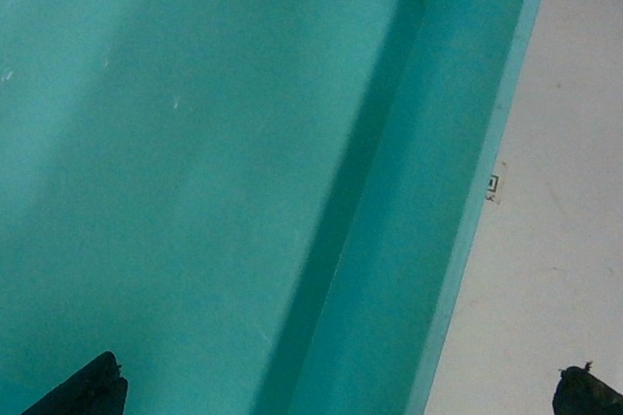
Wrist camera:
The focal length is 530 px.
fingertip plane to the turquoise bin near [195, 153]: 13.4 cm
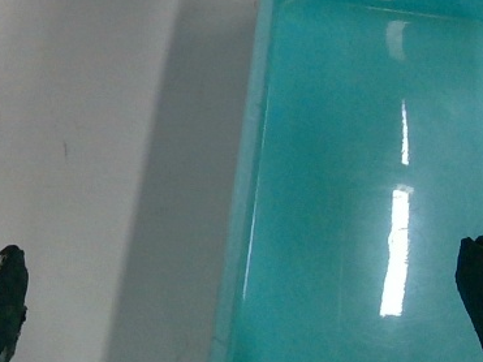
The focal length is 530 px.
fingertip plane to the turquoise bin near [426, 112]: 13.0 cm
